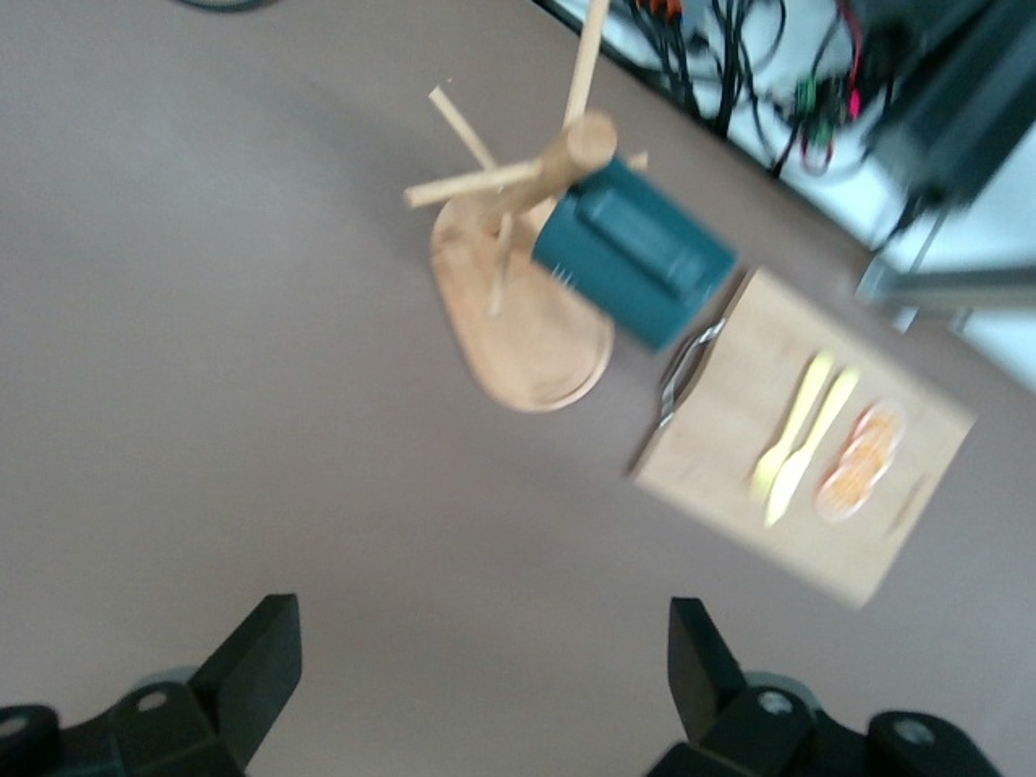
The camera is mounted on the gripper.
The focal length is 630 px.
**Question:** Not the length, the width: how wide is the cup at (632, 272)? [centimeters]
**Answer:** That'd be about 6.6 centimeters.

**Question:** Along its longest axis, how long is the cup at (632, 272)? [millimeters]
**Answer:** Maybe 94 millimeters.

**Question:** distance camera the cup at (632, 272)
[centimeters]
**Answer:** That's 33.1 centimeters.

